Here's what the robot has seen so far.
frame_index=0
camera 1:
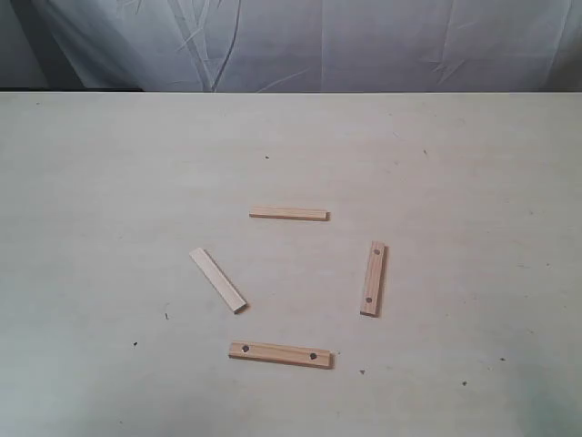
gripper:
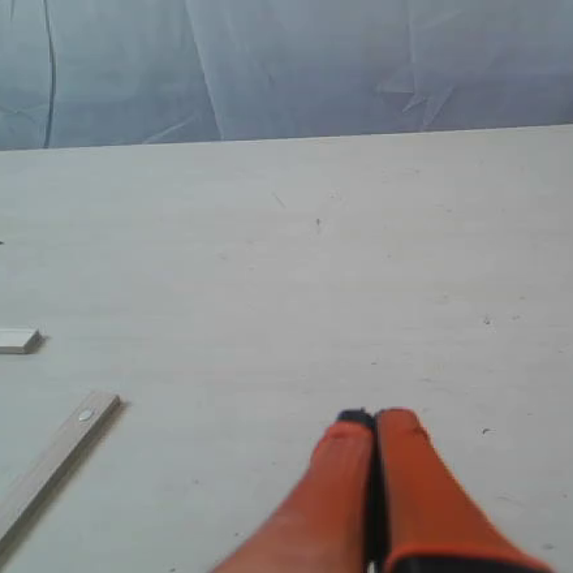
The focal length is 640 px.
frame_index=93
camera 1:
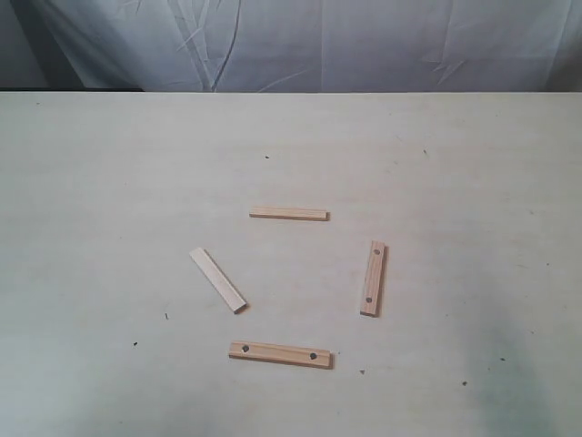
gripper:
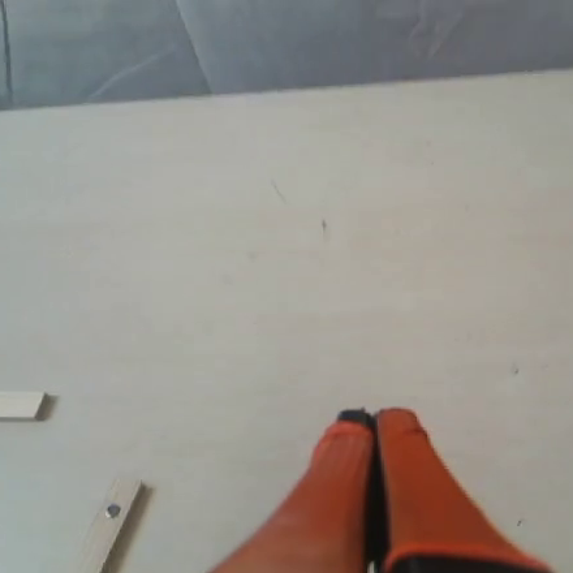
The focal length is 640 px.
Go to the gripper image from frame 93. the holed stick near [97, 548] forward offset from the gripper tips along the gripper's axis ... 178 millimetres.
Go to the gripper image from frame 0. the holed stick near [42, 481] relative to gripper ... Left 169 millimetres; down 137 millimetres; forward 175 millimetres.
